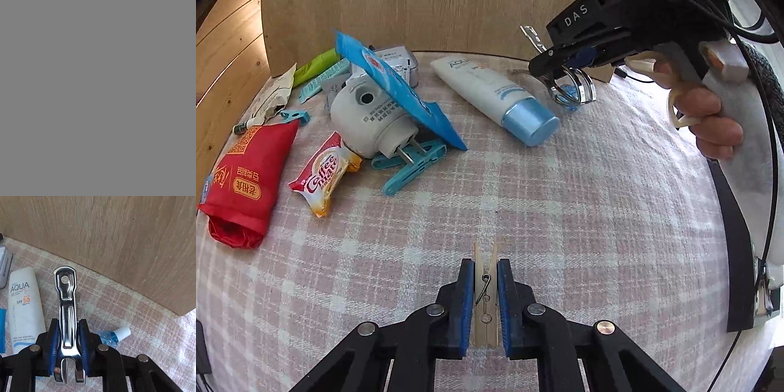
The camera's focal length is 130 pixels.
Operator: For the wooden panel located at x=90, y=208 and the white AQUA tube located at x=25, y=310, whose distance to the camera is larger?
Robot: The white AQUA tube.
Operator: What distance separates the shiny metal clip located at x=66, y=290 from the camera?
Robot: 104 mm.
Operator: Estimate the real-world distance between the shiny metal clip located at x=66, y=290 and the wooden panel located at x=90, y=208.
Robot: 72 mm.
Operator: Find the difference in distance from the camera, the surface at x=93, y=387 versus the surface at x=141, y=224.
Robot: 42 mm.
